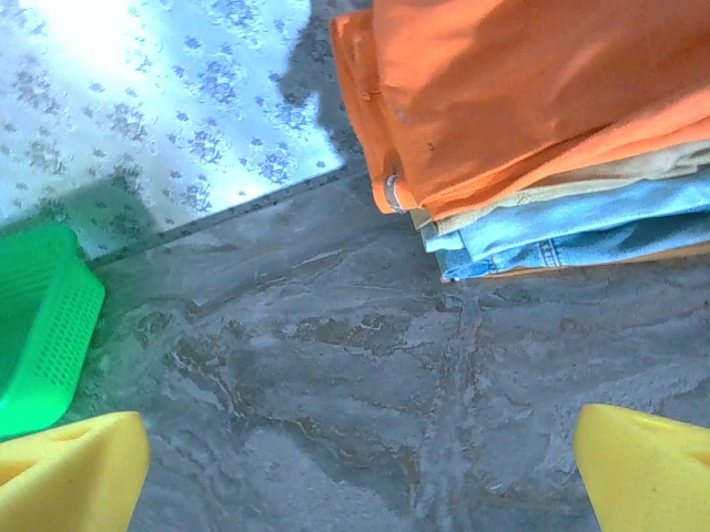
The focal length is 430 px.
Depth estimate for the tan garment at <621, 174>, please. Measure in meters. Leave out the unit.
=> 0.298
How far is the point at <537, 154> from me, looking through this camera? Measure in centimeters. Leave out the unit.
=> 28.3
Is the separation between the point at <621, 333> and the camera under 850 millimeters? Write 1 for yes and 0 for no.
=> 1
